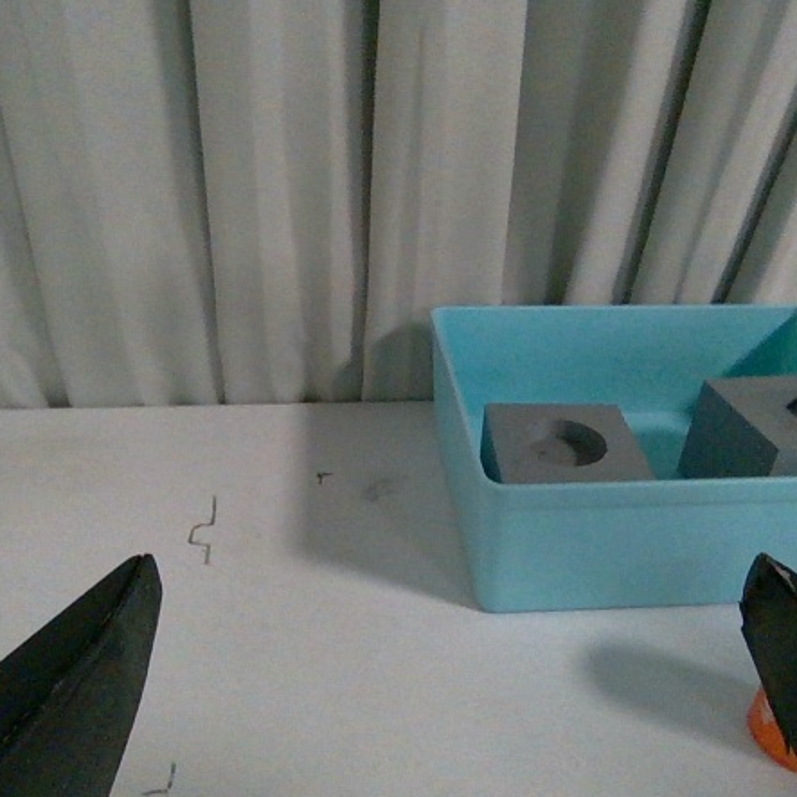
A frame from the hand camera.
Project the fingertip-to-blue box at (673, 540) vector onto the approach axis: how long is it?
[1] 475 mm
[2] 113 mm
[3] 232 mm
[4] 55 mm
=> 3
Give the horizontal offset in the image from the fingertips to the blue box at (673, 540).
[1] left by 160 mm
[2] right by 160 mm
=> 2
